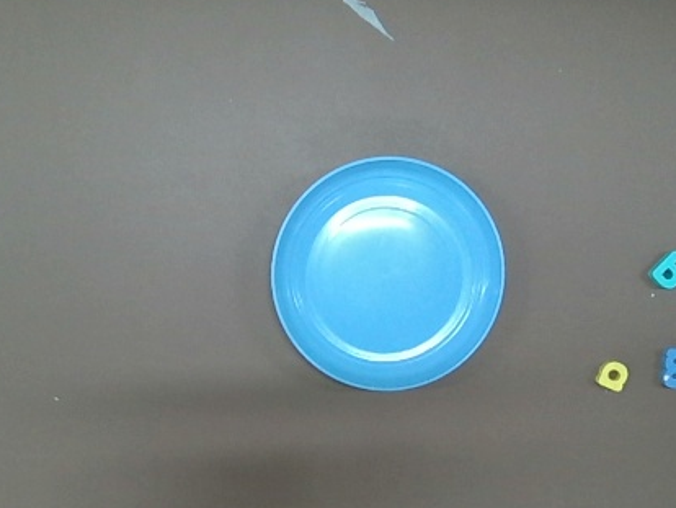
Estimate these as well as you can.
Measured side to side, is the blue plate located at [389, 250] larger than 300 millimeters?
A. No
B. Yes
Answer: A
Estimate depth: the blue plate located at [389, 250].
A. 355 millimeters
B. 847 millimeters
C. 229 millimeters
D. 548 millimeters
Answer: D
